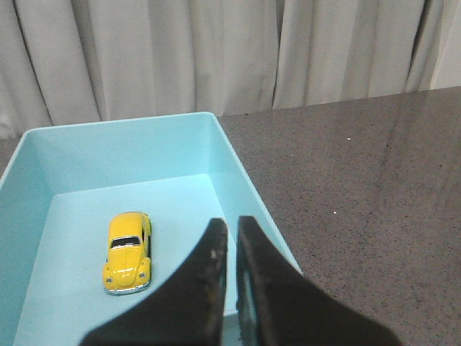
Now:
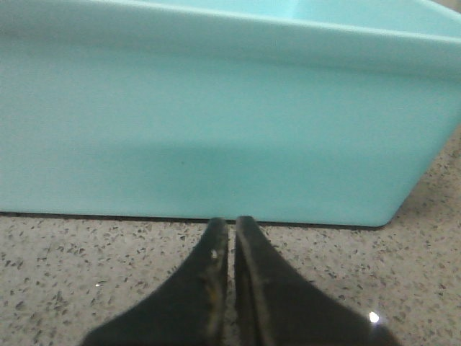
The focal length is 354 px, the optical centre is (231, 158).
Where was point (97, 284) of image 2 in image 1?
out of view
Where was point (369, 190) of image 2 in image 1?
out of view
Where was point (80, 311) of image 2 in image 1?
out of view
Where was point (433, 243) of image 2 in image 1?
out of view
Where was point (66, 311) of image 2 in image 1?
out of view
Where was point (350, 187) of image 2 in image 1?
out of view
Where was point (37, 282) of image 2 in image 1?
out of view
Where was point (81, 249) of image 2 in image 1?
out of view
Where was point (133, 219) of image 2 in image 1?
out of view
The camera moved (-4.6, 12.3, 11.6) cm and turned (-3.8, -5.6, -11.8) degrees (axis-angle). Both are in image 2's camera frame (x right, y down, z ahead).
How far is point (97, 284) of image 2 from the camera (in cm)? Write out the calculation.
In image 1: out of view, so can't triangulate
Depth ~ 14.5 cm
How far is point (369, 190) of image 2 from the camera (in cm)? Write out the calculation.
In image 1: out of view, so can't triangulate
Depth ~ 16.6 cm
